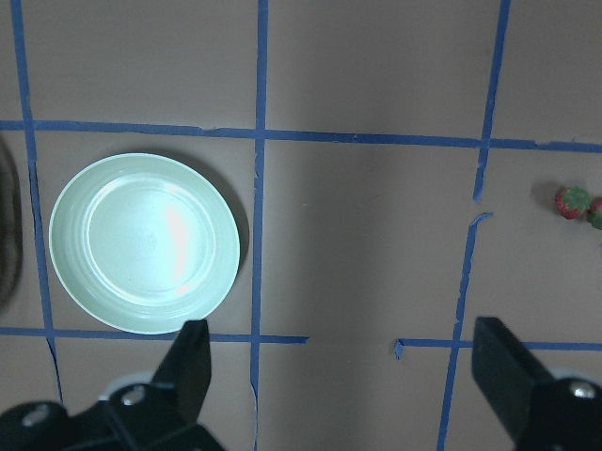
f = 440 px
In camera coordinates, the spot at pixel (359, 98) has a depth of 45.1 centimeters.
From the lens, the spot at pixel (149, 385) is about 10.6 centimeters away.
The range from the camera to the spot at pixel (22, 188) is 46.3 centimeters.
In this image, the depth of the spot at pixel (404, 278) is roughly 50.1 centimeters.
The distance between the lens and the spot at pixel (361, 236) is 48.7 centimeters.
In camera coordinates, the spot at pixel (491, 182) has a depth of 47.7 centimeters.
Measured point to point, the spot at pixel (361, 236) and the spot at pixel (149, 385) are 39.5 centimeters apart.
